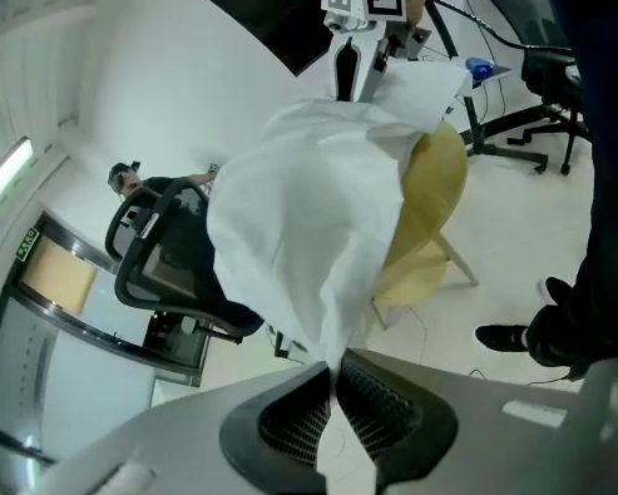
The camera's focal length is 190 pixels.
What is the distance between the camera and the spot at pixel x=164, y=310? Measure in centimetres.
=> 60.7
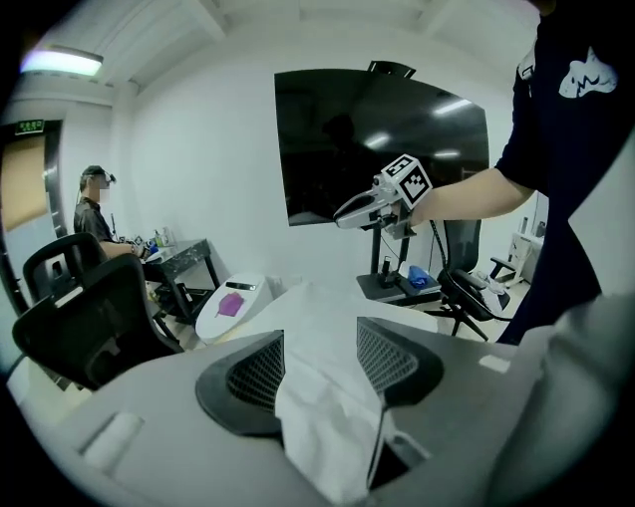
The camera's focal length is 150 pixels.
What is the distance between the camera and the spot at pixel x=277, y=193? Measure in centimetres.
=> 104.6
